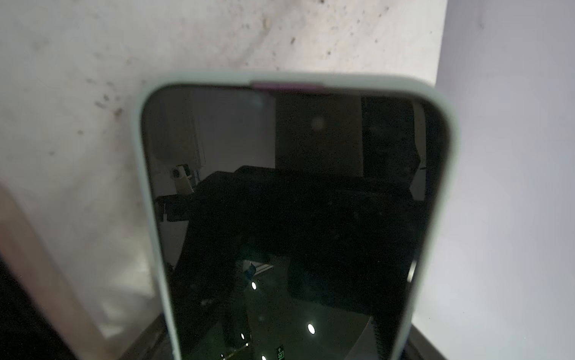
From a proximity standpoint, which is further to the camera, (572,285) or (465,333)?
(465,333)

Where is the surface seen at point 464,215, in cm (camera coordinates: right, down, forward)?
(13.5, 2.5, 20.2)

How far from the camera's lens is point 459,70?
0.158 m

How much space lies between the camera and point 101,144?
60 mm

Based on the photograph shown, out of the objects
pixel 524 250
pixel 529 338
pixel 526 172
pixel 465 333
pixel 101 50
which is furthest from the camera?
pixel 465 333

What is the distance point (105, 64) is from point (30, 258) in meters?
0.046

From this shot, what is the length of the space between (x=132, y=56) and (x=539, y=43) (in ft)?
0.576

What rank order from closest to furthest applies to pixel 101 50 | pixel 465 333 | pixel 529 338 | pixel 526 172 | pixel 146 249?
pixel 101 50
pixel 146 249
pixel 526 172
pixel 529 338
pixel 465 333

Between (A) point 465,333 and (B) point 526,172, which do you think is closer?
(B) point 526,172

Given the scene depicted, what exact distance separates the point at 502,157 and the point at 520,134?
1.6 cm

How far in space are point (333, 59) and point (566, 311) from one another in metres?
0.225

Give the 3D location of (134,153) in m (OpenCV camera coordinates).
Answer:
(-0.040, -0.006, 0.064)

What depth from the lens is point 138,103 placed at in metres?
0.061

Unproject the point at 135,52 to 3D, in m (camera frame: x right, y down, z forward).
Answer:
(-0.036, -0.028, 0.059)

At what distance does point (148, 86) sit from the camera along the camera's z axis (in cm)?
6.1

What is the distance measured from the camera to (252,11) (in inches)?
2.88

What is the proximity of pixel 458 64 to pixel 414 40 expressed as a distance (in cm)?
5.0

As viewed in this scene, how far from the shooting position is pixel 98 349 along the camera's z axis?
76 millimetres

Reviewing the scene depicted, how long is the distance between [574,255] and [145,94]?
0.779 ft

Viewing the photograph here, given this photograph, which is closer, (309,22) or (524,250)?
(309,22)

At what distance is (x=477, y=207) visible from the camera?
0.192 m

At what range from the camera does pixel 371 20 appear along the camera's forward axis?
104 mm

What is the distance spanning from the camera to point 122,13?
0.055 metres
